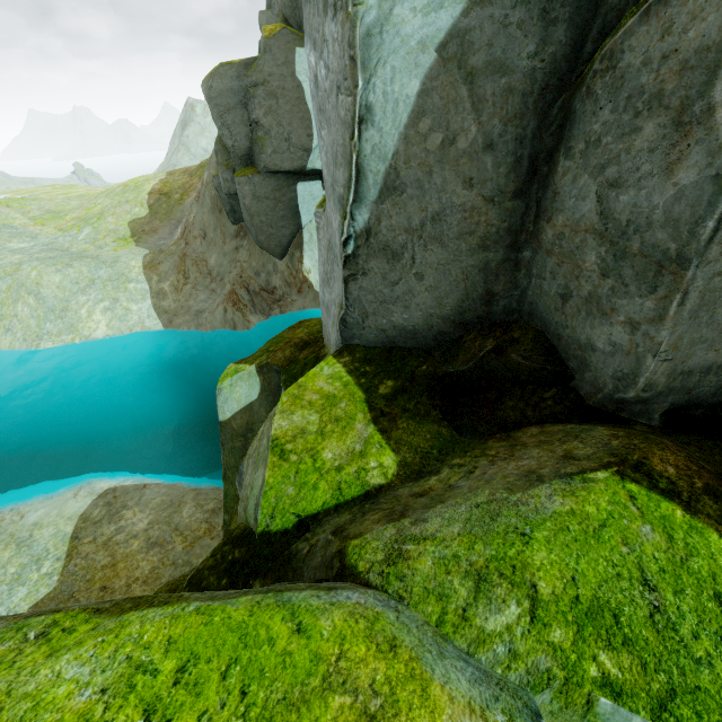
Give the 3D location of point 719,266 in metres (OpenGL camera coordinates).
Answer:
(2.67, 0.70, -2.69)

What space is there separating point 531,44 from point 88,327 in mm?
27533

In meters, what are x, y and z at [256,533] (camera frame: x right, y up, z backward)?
(-1.09, -1.80, -3.78)

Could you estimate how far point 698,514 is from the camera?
2037mm

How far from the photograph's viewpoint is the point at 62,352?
73.4ft

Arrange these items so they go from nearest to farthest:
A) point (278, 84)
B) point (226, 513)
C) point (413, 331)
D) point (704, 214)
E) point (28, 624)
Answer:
point (28, 624) < point (704, 214) < point (413, 331) < point (226, 513) < point (278, 84)

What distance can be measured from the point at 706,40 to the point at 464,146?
1783mm

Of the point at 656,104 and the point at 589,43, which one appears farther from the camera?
the point at 589,43

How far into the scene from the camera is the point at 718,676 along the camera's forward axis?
1.48 meters

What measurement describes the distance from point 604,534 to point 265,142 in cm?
2328

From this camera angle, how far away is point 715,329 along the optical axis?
9.74 ft

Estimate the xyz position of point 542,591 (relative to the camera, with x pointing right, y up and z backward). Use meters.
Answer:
(0.87, -1.11, -1.74)

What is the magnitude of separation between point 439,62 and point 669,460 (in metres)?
3.80

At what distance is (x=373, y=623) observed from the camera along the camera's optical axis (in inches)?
56.9

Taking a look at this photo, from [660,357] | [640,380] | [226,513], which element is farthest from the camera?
[226,513]

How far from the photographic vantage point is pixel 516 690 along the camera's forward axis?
151cm

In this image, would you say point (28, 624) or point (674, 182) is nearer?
point (28, 624)

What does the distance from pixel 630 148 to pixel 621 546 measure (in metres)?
2.99

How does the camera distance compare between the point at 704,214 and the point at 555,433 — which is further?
the point at 555,433

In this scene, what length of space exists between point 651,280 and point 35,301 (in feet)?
103

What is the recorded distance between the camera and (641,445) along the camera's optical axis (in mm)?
2615

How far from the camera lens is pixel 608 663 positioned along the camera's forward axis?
1527 mm

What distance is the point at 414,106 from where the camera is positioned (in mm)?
3590
